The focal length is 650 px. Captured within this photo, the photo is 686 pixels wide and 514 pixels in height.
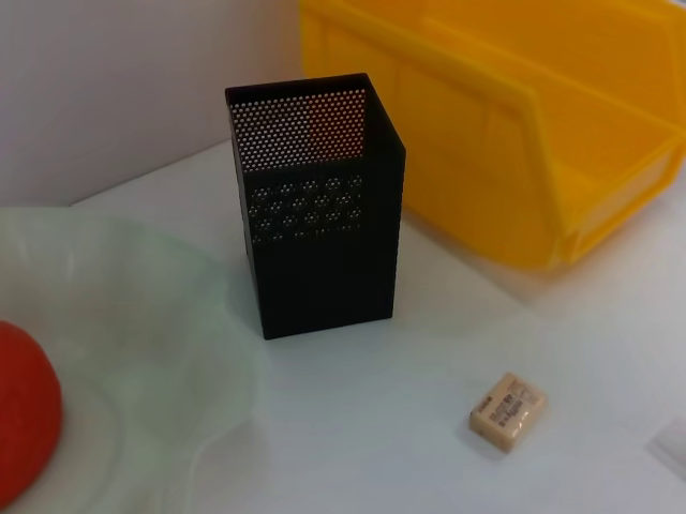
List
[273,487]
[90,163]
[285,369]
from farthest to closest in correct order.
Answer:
[90,163] > [285,369] > [273,487]

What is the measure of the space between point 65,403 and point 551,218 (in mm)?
249

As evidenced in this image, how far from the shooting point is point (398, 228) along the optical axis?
1.009 ft

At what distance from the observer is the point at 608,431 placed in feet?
1.00

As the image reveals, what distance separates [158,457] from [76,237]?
4.59 inches

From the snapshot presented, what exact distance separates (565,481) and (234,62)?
0.33 metres

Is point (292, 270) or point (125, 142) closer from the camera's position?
point (292, 270)

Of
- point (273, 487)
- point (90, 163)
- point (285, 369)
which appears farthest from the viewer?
point (90, 163)

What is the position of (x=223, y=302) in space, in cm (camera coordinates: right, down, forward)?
(-4.9, 1.9, 28.7)

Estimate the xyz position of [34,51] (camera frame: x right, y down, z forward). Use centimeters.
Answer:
(-16.0, -11.1, 35.2)

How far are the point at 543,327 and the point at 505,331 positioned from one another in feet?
0.07

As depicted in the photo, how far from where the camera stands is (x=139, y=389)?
318mm

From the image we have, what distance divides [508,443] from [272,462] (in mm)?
105

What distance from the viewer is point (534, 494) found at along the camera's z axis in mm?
283

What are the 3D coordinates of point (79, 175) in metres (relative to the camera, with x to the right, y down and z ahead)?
(-0.160, -0.053, 0.413)

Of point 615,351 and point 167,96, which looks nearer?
point 615,351

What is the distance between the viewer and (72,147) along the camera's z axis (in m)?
0.40

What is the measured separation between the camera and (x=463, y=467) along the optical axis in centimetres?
29.1

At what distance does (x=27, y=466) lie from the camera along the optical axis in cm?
27.3

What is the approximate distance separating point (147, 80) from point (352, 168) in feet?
0.63

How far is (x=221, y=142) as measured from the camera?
47.3 centimetres

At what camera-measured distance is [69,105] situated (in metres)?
0.38

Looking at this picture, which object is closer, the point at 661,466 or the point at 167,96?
the point at 661,466
